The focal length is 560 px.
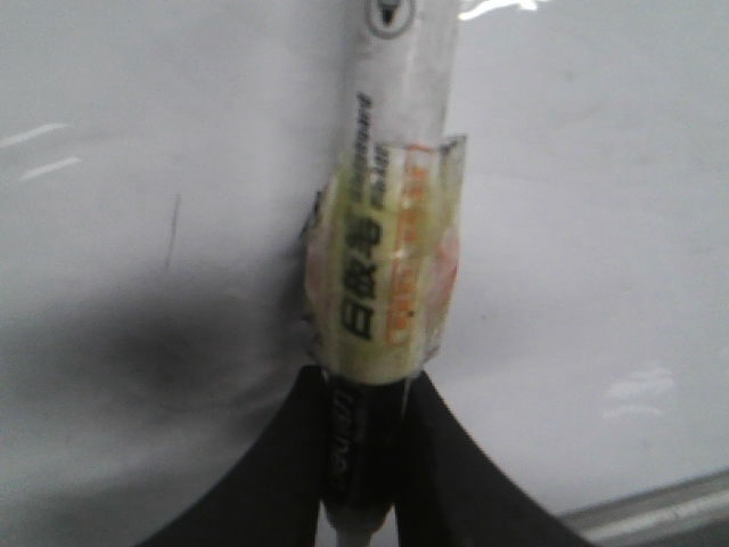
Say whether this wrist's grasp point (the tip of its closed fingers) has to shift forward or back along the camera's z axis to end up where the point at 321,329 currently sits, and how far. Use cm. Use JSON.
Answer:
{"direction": "back", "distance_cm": 2.3}

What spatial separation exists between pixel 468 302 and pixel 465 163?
35 mm

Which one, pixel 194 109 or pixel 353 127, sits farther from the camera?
pixel 194 109

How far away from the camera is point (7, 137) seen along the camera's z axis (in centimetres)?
10.5

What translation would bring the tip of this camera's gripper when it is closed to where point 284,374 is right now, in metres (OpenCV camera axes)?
(-0.019, -0.003, 0.019)

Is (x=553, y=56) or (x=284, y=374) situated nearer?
(x=553, y=56)

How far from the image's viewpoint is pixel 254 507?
68 millimetres

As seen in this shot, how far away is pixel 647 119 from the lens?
0.384 feet

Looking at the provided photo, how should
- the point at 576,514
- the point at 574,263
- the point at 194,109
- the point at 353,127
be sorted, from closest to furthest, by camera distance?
1. the point at 353,127
2. the point at 194,109
3. the point at 574,263
4. the point at 576,514

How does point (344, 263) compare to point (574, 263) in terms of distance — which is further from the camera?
point (574, 263)

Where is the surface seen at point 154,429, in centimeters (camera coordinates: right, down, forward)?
(-5.2, 4.4, 13.9)

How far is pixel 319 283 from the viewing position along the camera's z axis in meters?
0.092

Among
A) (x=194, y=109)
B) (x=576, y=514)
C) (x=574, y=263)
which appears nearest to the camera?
(x=194, y=109)

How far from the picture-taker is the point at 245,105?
4.11 inches

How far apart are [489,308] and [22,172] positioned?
0.102 metres

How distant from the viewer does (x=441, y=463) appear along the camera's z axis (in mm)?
80

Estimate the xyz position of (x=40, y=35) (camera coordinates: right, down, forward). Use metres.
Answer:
(-0.056, -0.037, 0.099)

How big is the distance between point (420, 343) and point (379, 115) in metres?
0.040

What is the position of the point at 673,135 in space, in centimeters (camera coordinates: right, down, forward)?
(6.5, -2.4, 11.9)

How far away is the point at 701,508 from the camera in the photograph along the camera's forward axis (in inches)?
6.74

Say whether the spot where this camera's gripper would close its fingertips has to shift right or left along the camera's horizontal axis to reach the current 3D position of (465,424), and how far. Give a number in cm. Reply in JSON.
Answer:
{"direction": "right", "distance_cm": 2.7}

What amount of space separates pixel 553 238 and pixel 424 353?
0.046m

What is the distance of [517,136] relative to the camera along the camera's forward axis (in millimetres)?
115

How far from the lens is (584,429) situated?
154 millimetres

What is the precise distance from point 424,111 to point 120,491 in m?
0.128

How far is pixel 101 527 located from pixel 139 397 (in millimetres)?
46

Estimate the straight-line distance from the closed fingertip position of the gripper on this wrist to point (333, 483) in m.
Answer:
0.020
